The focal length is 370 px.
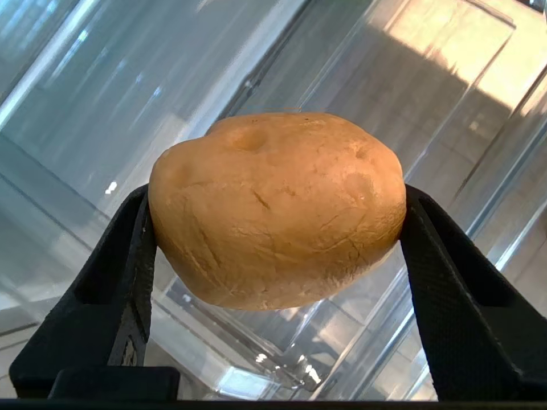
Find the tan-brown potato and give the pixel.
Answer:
(276,211)

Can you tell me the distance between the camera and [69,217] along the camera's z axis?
12.62 inches

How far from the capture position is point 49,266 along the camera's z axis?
1.024ft

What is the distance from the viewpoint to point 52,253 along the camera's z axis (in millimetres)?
312

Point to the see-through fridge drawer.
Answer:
[53, 170]

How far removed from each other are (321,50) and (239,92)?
0.347ft

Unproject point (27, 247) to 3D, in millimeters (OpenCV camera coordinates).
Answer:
(-202, 35, 289)

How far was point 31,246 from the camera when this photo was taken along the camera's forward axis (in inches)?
11.50

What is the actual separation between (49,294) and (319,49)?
1.253ft

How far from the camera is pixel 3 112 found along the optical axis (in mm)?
200

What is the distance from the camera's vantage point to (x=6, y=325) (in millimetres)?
289

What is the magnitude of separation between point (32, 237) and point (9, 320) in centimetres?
7.2

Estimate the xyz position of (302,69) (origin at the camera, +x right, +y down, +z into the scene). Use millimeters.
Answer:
(31, -156, 430)

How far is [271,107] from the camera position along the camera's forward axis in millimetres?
422

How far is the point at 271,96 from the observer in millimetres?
425
